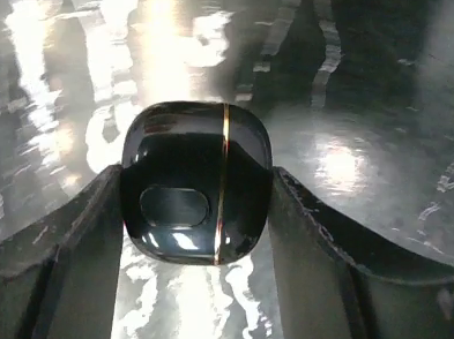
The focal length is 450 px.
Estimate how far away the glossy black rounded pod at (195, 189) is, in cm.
13.3
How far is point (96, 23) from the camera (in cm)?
18.9
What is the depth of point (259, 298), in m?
0.217
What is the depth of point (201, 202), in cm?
12.8
